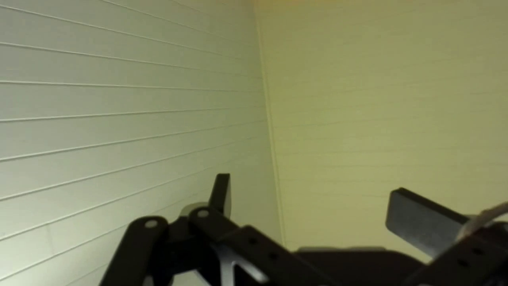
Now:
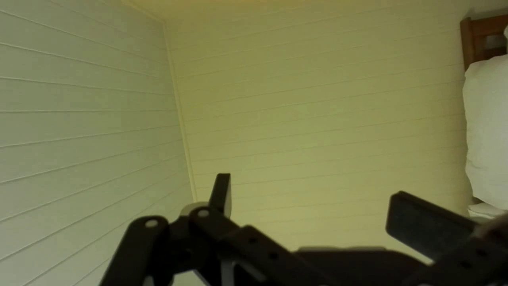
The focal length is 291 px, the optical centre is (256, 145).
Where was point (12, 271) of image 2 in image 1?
[109, 127]
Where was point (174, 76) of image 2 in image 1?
[260, 11]
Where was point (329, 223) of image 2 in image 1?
[416, 168]
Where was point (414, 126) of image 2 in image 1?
out of view
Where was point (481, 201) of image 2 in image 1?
out of view
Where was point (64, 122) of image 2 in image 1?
[155, 24]
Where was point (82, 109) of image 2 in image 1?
[170, 18]
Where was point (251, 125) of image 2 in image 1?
[333, 57]
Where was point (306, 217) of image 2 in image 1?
[388, 159]
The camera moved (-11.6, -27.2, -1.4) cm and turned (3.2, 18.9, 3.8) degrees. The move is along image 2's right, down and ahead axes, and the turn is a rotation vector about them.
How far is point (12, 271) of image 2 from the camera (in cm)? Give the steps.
Same point in image 1: (109, 127)
Lens distortion: small
With the camera's turn undone = (109, 127) rotated by (-3.2, -18.9, -3.8) degrees = (-42, 157)
Disparity in y = 157 - 271 = -114 px
Pixels from centre = 157 - 145 = 12 px
Depth = (focal length * move down - pixels from centre * move ahead) / disparity = (291 * (-27.2) - 12 * (-1.4)) / (-114) = (-7915.2 - (-16.8)) / (-114) = -7898.4 / (-114) = 69.3 cm
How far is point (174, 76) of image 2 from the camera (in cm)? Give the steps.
Same point in image 1: (260, 11)
Lens distortion: small
With the camera's turn undone = (260, 11) rotated by (-3.2, -18.9, -3.8) degrees = (153, 27)
Disparity in y = 27 - 76 = -49 px
Pixels from centre = 27 - 145 = -118 px
Depth = (focal length * move down - pixels from centre * move ahead) / disparity = (291 * (-27.2) - (-118) * (-1.4)) / (-49) = (-7915.2 - 165.2) / (-49) = -8080.4 / (-49) = 164.9 cm
